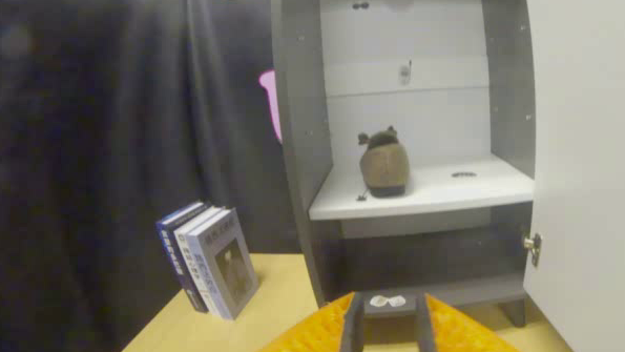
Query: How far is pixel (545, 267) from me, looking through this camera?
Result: 0.395 meters
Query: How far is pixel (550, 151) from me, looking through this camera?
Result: 0.368 meters
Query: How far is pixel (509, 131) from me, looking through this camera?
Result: 0.527 meters
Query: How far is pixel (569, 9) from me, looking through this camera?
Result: 0.262 meters
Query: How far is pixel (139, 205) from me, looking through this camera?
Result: 0.844 meters
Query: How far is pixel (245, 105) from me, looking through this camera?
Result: 0.881 meters
